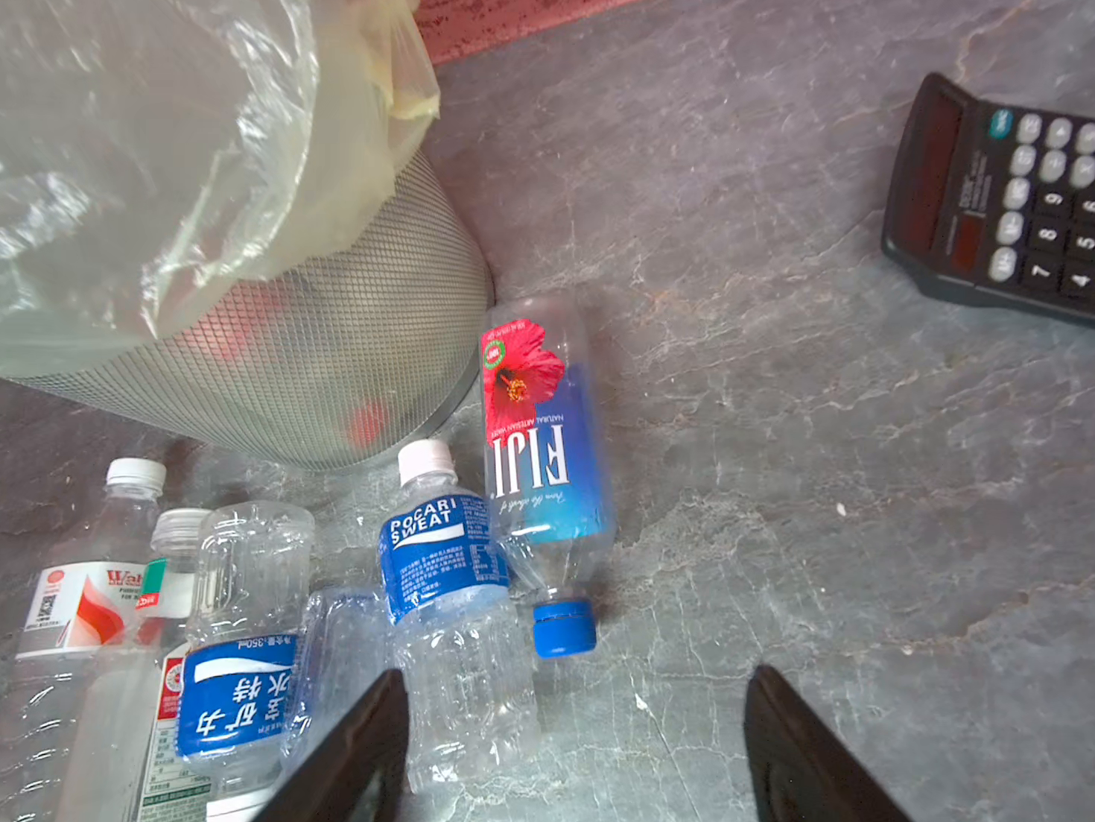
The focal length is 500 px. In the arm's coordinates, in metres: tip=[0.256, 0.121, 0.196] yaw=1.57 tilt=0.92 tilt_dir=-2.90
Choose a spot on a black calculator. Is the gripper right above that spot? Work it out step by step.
Black calculator: at (1042, 210)
Spot straight below the gripper: (680, 674)
Offset right in the image ≈ 0.207 m
Offset up in the image ≈ 0.208 m
Image right, in the arm's axes = (cos(yaw), sin(yaw)) = (cos(1.57), sin(1.57)) = (0.001, 1.000)
Image up, in the arm's axes = (-sin(yaw), cos(yaw)) = (-1.000, 0.001)
Move = offset right × image right + offset up × image up = 0.207 × (0.001, 1.000) + 0.208 × (-1.000, 0.001) = (-0.208, 0.207) m
New position = tip + move = (0.256, 0.121) + (-0.208, 0.207) = (0.048, 0.328) m
Distance to move = √((-0.208)² + 0.207²) = 0.293 m
Lined up (within 0.02 m)? 0.293 ≥ 0.02, so no
